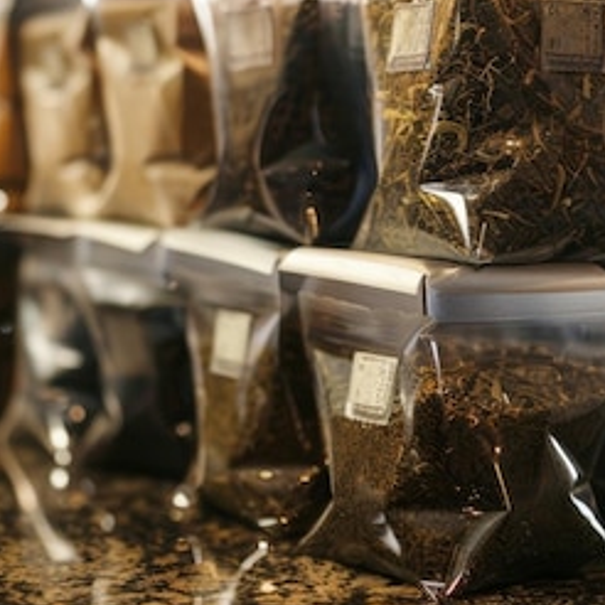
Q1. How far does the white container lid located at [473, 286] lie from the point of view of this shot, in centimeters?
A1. 73.5 centimeters

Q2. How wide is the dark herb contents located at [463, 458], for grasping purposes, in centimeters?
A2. 8.7 centimeters

